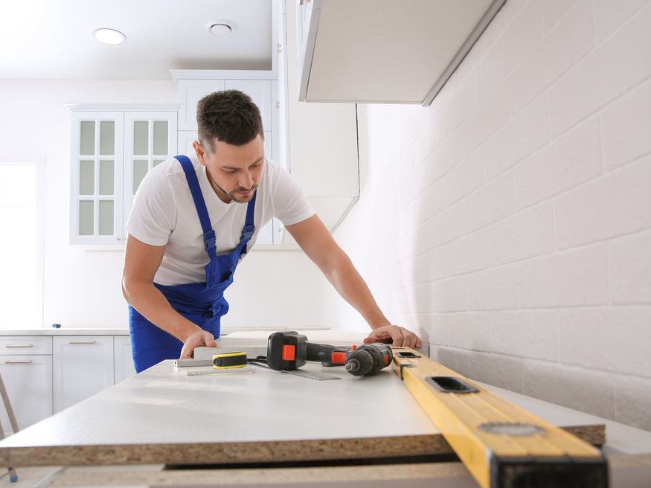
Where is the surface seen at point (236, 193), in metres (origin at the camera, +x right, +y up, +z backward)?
(-0.27, 0.16, -1.46)

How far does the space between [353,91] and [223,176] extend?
0.46m

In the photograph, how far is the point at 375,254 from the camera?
2.14 meters

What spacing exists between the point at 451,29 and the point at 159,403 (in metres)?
0.94

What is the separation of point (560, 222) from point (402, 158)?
930 mm

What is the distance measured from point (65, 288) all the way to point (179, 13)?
2355mm

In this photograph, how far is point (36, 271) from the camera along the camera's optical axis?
391cm

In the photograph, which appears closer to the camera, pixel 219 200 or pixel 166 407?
pixel 166 407

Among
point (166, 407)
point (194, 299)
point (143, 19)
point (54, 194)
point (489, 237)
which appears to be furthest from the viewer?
point (54, 194)

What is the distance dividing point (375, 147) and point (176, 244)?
94 centimetres

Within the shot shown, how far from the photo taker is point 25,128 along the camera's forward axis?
4047 millimetres

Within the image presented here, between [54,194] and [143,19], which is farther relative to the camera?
[54,194]

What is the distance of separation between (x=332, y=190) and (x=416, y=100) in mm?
980

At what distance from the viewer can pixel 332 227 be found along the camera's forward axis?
10.6 feet

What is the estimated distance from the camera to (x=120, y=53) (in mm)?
3778

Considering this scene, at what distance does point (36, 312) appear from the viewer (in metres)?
3.88

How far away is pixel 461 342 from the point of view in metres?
1.20

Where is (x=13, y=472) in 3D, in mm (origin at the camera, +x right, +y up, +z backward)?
(-1781, -1303, -2703)

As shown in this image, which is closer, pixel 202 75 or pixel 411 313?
pixel 411 313

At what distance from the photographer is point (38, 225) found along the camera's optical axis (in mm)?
3959

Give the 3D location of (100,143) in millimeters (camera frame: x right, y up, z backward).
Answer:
(-1761, 787, -3698)

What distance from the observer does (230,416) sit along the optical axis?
0.55 m

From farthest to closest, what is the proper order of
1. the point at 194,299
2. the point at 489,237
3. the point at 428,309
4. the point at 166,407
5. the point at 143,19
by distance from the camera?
the point at 143,19, the point at 194,299, the point at 428,309, the point at 489,237, the point at 166,407
